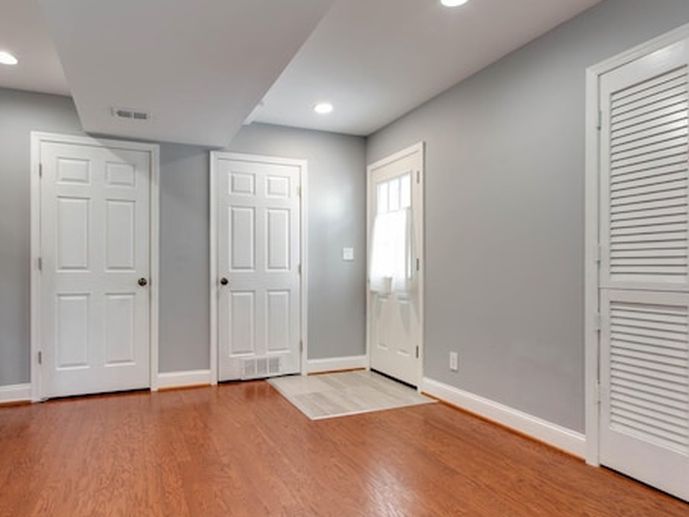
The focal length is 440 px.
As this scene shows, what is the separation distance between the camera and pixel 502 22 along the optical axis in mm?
2591

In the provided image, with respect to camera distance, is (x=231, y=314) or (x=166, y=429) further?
(x=231, y=314)

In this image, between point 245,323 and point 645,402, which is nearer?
point 645,402

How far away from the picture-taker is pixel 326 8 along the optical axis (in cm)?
193

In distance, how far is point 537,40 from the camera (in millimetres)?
2784

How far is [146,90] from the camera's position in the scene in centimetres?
268

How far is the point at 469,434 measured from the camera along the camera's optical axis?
284cm

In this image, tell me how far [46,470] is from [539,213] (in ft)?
10.2

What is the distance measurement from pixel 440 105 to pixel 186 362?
10.0ft

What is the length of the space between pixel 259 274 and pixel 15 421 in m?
2.13

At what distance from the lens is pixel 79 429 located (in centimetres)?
276

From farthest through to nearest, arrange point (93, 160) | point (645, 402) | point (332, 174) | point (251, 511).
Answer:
point (332, 174)
point (93, 160)
point (645, 402)
point (251, 511)

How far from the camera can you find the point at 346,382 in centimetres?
401

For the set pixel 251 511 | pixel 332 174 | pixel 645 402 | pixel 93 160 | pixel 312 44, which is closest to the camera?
pixel 251 511

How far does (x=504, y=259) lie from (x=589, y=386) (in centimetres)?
92

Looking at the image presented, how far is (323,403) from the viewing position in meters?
3.37

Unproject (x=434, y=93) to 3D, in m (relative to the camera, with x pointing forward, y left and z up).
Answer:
(3.60, -0.70, 1.31)

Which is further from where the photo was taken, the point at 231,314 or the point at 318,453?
the point at 231,314

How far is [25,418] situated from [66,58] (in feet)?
7.85

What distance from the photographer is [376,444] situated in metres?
2.63

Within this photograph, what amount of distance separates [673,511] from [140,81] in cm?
342

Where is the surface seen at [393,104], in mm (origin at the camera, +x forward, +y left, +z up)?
(3783, -399, 1299)

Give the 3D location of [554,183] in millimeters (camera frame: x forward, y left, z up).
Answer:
(2683, -1222, 439)
